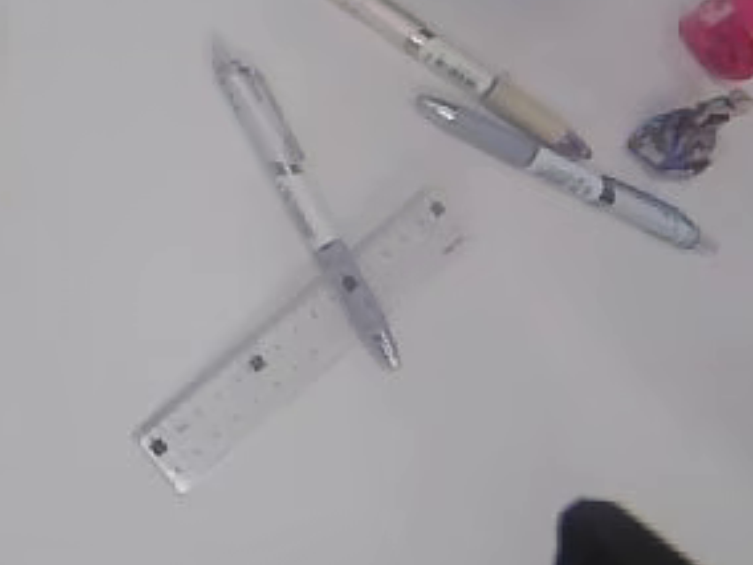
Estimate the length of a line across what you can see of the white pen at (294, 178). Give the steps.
Real size ≈ 14.6 cm
Endpoints: (224, 48), (397, 367)
Apparent size = √((397 - 224)² + (367 - 48)²) = 363 px
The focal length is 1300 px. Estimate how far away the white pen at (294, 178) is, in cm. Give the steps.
Depth = focal length · real size / apparent size = 1300 · 14.6 / 363 = 52.3 cm
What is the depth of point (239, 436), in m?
0.485
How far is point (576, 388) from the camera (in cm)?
53.5
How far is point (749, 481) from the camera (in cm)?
54.8
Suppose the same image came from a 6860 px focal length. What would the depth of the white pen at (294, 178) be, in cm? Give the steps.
Depth = focal length · real size / apparent size = 6860 · 14.6 / 363 = 275.9 cm
